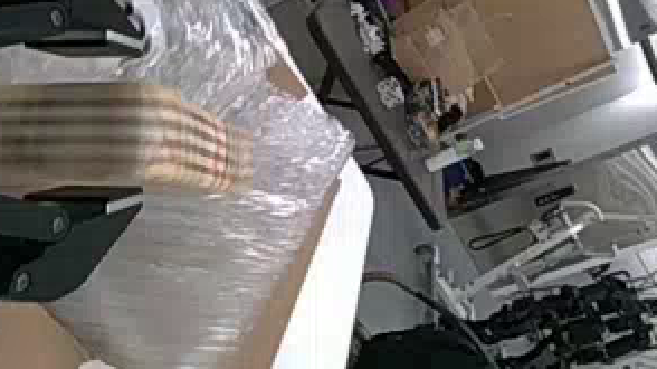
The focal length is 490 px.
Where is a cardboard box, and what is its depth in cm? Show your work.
Position in the image: (443, 43)
Edges: (423, 4), (472, 82)
Size in pixels = √((472 - 423)² + (82 - 4)²) = 92 px
Physical size ≈ 34.7 cm
Distance from the camera = focal length × physical size / size in pixels = 490 × 34.7 / 92 = 184.8 cm
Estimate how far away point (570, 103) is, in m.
5.090
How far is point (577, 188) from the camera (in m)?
4.384
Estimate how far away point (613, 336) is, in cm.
272.5
